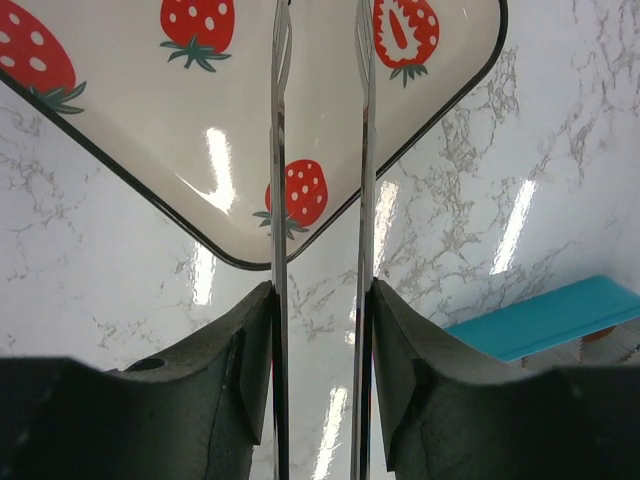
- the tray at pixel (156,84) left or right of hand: left
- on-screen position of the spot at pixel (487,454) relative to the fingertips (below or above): below
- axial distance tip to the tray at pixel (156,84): 167 millimetres
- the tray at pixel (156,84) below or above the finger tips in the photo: above
